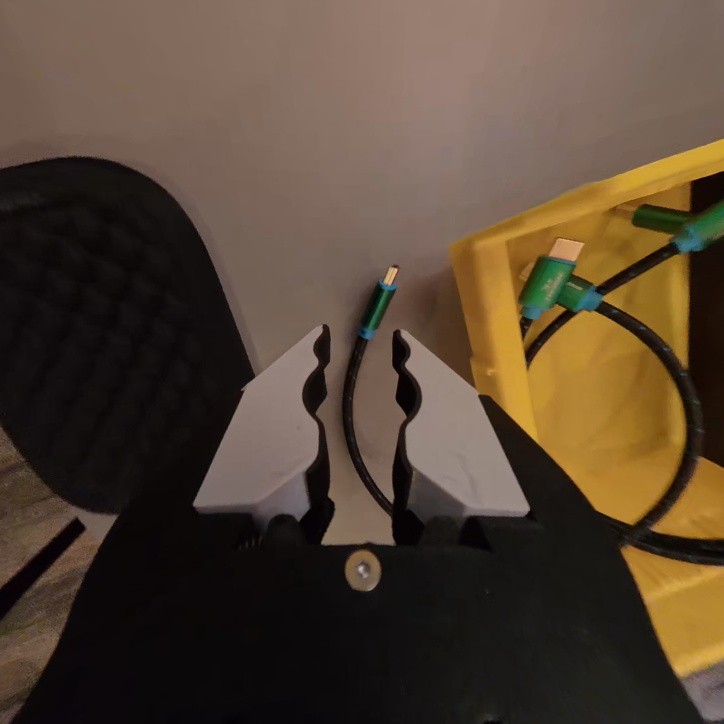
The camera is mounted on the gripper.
> What's the depth of pixel (365, 367) in this frame?
Pixel (365, 367) sits about 192mm away.
> Give me the depth of pixel (477, 72).
Close to 156mm.
> The yellow bin seen at (490, 313) — depth?
I'd estimate 138mm.
> Compute the depth of pixel (396, 95) in camera coordinates.
I'd say 155mm.
> depth from camera for pixel (111, 100)
I'd estimate 142mm.
> What's the z-distance of pixel (412, 312) from the camera?
About 186mm.
> Tell me how far into the scene pixel (311, 98) sits, measured from the camera.
151mm or so.
> Estimate depth: pixel (137, 235).
Estimated at 143mm.
